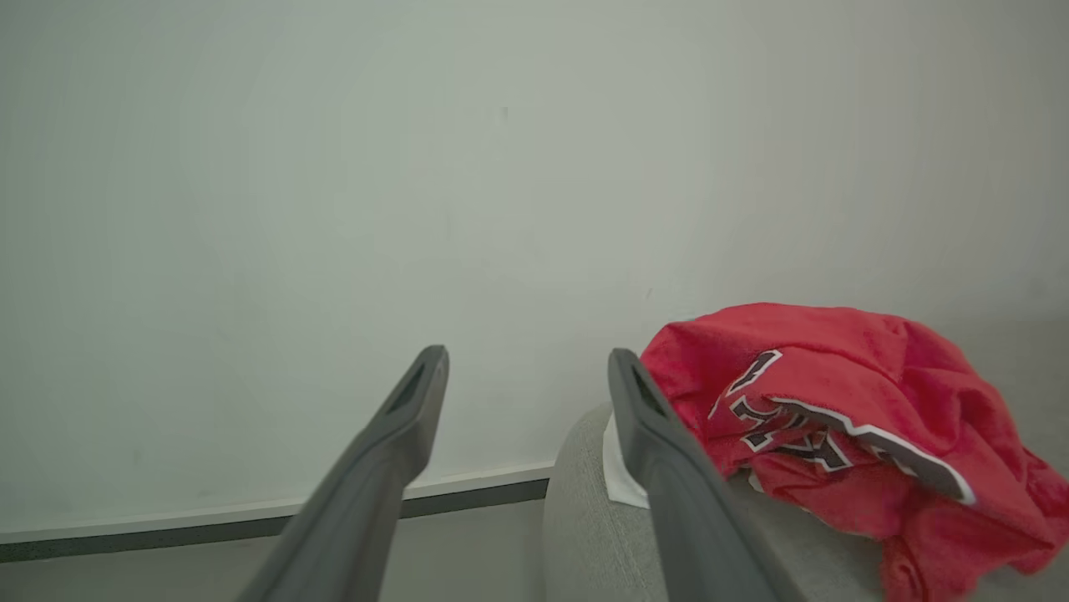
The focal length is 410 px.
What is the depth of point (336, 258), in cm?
51.9
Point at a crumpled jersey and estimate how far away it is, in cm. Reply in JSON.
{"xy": [834, 393], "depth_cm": 16.6}
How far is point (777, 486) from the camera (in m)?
0.202
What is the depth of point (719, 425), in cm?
22.1
